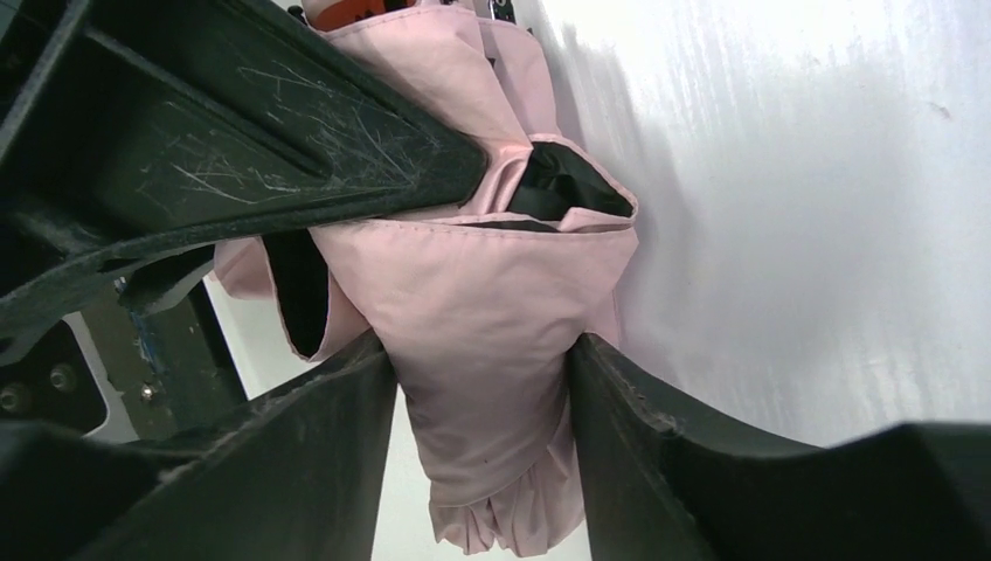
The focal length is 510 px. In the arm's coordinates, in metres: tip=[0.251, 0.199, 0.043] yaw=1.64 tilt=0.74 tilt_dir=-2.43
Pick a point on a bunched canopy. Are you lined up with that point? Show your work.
Bunched canopy: pixel (485, 351)
Going straight down, the gripper lands at: (483, 340)
Gap right in the image ≈ 0.014 m
Gap up in the image ≈ 0.009 m, ignoring height (the point only appears below the landing spot because of the viewpoint)
Image right, in the arm's axes = (cos(yaw), sin(yaw)) = (cos(1.64), sin(1.64)) = (-0.069, 0.998)
Image up, in the arm's axes = (-sin(yaw), cos(yaw)) = (-0.998, -0.069)
Move = gap right · image right + gap up · image up = 0.014 · (-0.069, 0.998) + 0.009 · (-0.998, -0.069) = (-0.010, 0.013) m
Goal = tip + move = (0.251, 0.199) + (-0.010, 0.013) = (0.241, 0.212) m
Distance to move = √((-0.010)² + 0.013²) = 0.016 m
Lined up (within 0.02 m)? 0.016 < 0.02, so yes
